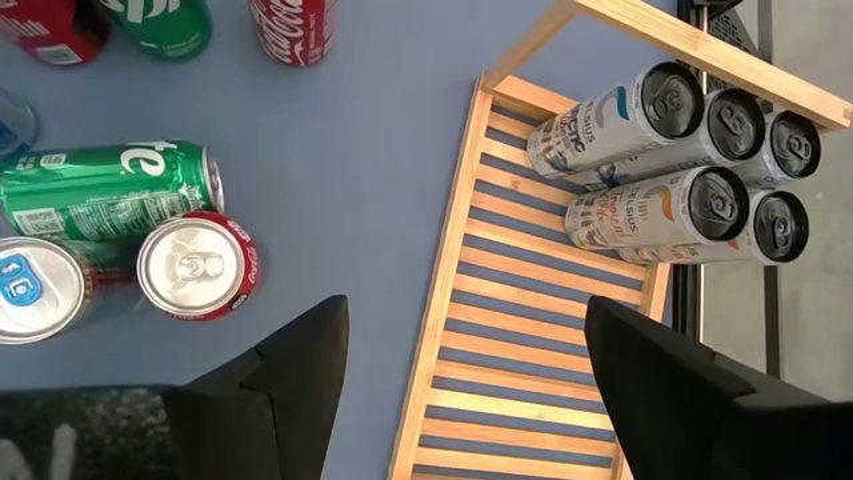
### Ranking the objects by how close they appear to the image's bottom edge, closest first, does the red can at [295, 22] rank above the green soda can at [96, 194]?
No.

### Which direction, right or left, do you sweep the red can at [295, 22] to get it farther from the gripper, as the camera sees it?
Left.

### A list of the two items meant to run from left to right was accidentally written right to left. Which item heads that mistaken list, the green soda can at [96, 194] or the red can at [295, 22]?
The red can.

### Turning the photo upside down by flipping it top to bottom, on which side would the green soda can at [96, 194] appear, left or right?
Left.

